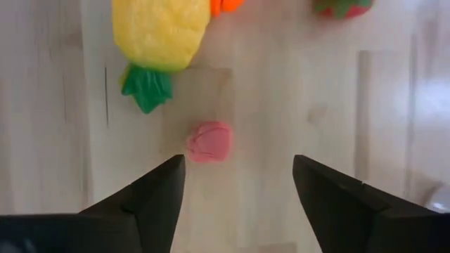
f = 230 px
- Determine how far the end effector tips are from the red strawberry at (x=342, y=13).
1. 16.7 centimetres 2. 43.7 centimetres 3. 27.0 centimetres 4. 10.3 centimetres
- 4
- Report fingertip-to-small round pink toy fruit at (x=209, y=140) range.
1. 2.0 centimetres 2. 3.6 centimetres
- 2
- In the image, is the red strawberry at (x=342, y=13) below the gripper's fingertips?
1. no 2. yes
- 1
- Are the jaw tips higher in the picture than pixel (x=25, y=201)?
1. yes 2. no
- 1
